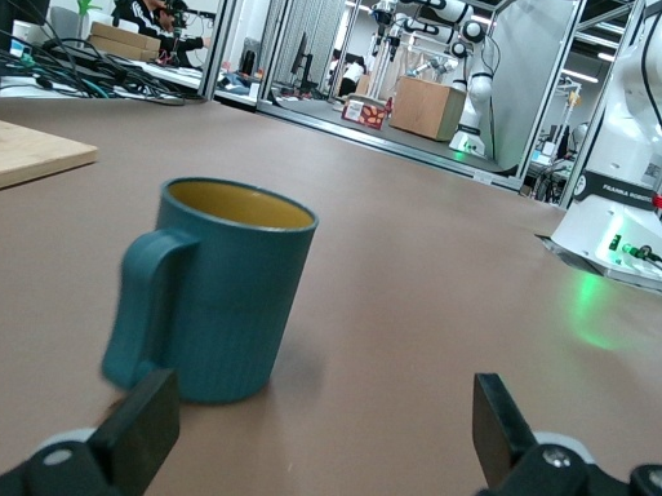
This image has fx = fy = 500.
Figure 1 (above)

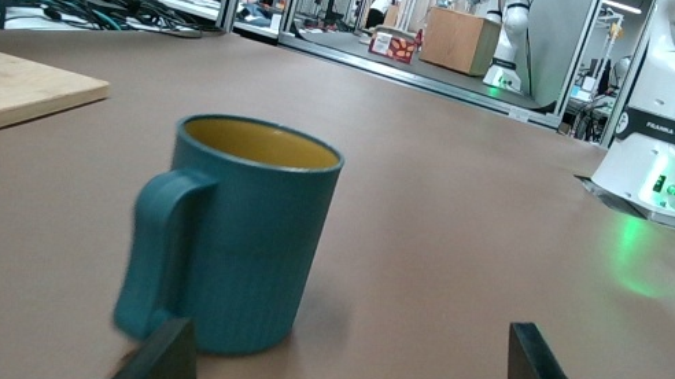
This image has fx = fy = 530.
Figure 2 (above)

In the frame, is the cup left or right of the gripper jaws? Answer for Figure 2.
left
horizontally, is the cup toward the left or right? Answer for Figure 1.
left
